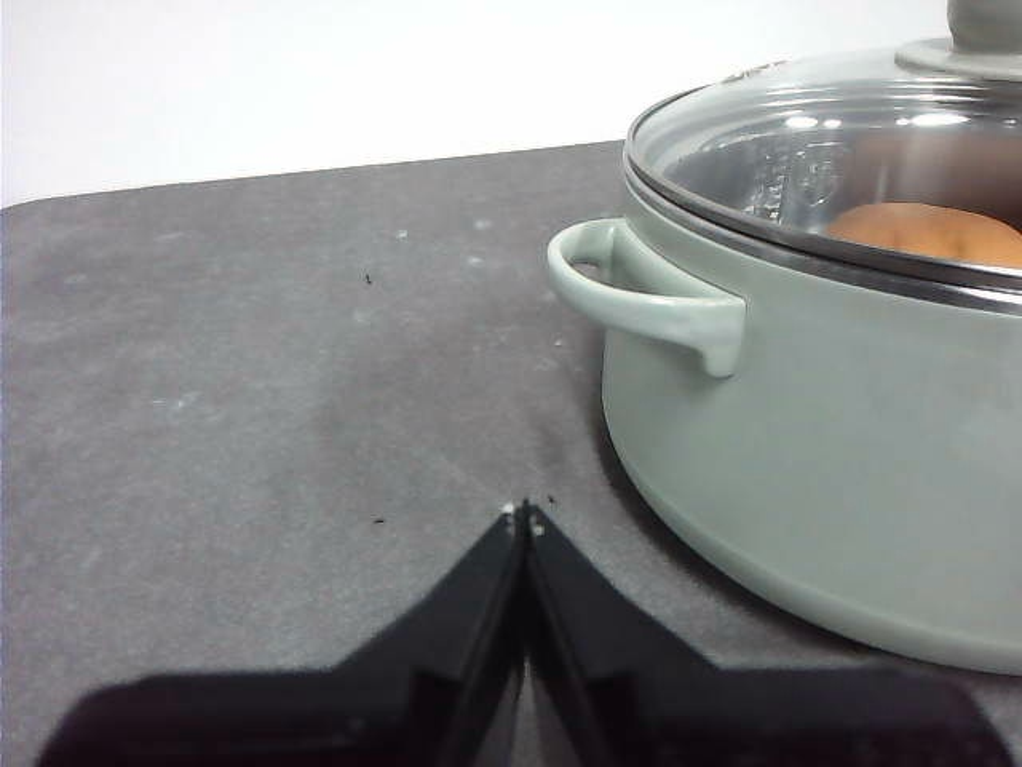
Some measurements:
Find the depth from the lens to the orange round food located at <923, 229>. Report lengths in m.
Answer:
0.27
